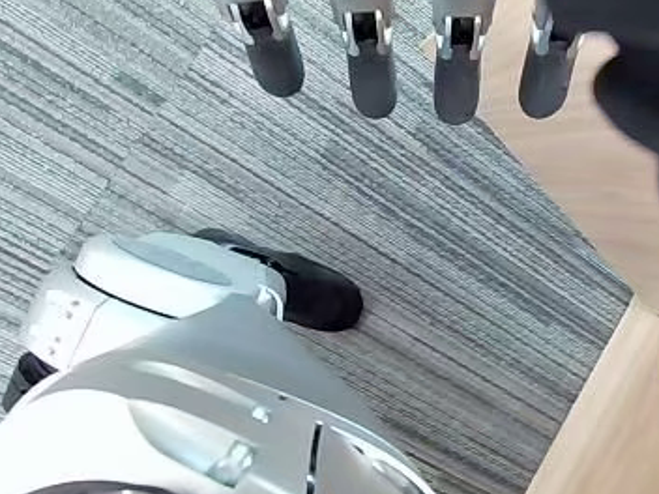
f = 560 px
**Question:** Estimate the camera's range to the spot at [545, 487]. Give it in cm. Use a full sentence.
**Answer:** Measured from the camera, the spot at [545, 487] is 68.9 cm away.

**Question:** Straight-line distance, the spot at [317, 197] to the spot at [545, 487]? Give it in cm. Use a full sentence.
**Answer:** Measured point to point, the spot at [317, 197] and the spot at [545, 487] are 45.6 cm apart.

**Question:** Distance of the spot at [58, 232] from the lens? Give it in cm. Use a full sentence.
**Answer:** From the viewpoint of this photo, the spot at [58, 232] is 60.8 cm away.

**Question:** What is the distance between the camera and the spot at [508, 276]? Give it in cm. Use a full sentence.
**Answer:** The spot at [508, 276] sits 68.1 cm from the camera.

**Question:** Please give distance of the spot at [525, 474] from the spot at [508, 276]. Give it in cm. Use a full sentence.
**Answer:** The estimated distance from the spot at [508, 276] to the spot at [525, 474] is 26.0 cm.

**Question:** distance from the spot at [429, 159] to the spot at [407, 92]? Give it in cm. Use a full sentence.
**Answer:** As the crow flies, the spot at [429, 159] to the spot at [407, 92] is 8.2 cm.

**Question:** how far away is the spot at [525, 474] from the camera in this shot
Give it in cm. Use a full sentence.
**Answer:** From the lens, the spot at [525, 474] is about 71.5 cm away.

**Question:** Compute the depth of the spot at [407, 92] in camera coordinates. Give it in cm. Use a full sentence.
**Answer:** The camera sees the spot at [407, 92] at a depth of 64.0 cm.

